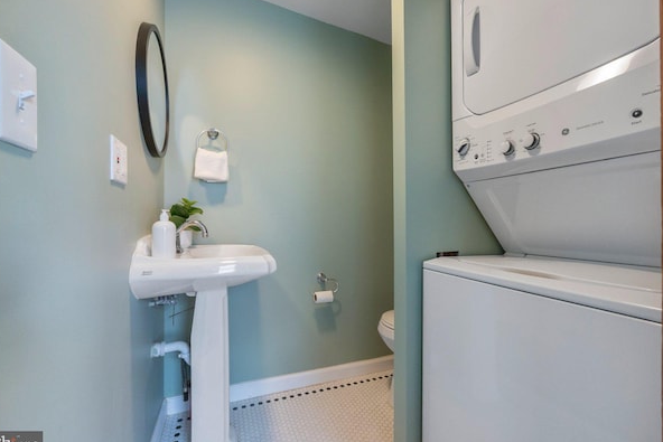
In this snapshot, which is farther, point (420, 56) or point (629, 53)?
point (420, 56)

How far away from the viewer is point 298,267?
1796 millimetres

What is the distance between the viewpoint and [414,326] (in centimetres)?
109

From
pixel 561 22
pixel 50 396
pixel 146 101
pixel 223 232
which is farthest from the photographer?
pixel 223 232

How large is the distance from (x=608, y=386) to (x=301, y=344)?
5.01ft

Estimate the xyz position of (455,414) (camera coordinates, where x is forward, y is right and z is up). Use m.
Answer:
(0.90, 0.40, -0.62)

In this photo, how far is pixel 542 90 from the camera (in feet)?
2.67

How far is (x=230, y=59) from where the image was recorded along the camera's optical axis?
5.27 feet

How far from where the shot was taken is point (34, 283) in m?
0.45

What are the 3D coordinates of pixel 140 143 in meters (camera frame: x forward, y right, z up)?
(1.06, -0.76, 0.31)

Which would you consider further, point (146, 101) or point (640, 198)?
point (146, 101)

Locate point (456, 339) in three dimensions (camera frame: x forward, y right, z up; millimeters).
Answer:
(900, 401, -382)

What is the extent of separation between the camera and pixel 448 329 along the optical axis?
933 millimetres

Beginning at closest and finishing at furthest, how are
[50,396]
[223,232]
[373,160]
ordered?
[50,396] → [223,232] → [373,160]

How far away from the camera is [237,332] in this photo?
166cm

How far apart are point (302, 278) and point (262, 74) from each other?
1323mm

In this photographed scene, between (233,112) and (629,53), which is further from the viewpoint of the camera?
(233,112)

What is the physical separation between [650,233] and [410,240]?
2.04 ft

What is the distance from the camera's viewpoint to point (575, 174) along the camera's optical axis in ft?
2.66

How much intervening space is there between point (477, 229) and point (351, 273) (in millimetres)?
954

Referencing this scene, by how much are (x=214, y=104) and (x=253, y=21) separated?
591 millimetres

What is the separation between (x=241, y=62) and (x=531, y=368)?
1.93 meters

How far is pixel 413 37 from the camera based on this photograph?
1.07 meters
